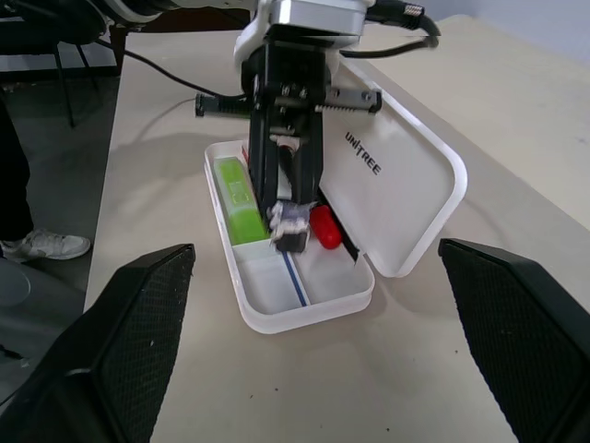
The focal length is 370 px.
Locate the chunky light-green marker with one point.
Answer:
(234, 198)

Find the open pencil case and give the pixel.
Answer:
(406, 198)

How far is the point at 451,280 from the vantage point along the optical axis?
94 millimetres

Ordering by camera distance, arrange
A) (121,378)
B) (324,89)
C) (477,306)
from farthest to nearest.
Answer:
1. (324,89)
2. (477,306)
3. (121,378)

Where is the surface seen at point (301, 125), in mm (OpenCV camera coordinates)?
(6, -48, 179)

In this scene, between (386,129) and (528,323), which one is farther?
(386,129)

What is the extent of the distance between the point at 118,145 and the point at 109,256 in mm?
129

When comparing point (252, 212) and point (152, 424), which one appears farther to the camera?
point (252, 212)

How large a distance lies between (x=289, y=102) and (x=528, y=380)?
5.62 inches

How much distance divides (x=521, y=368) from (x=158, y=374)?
70mm

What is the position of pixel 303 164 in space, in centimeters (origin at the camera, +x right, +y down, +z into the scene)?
(0.7, -2.9, 17.9)

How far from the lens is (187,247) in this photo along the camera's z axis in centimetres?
9.4

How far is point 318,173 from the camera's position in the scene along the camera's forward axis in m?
0.182

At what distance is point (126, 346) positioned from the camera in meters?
0.061

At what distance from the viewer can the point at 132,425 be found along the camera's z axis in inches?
2.47

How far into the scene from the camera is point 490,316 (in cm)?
7.7

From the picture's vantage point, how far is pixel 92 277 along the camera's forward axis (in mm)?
192

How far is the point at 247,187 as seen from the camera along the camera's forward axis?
22.5 centimetres

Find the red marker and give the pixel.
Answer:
[324,227]
